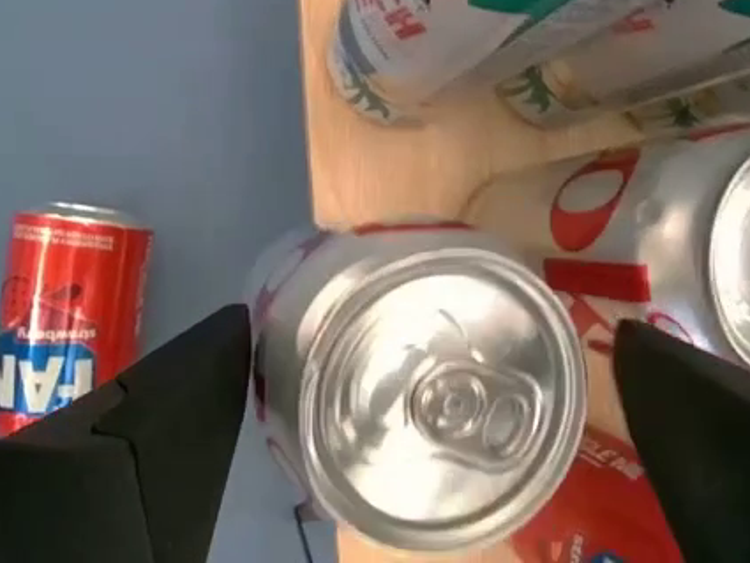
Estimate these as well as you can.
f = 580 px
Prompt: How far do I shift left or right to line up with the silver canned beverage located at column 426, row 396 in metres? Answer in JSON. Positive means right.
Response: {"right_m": -0.005}

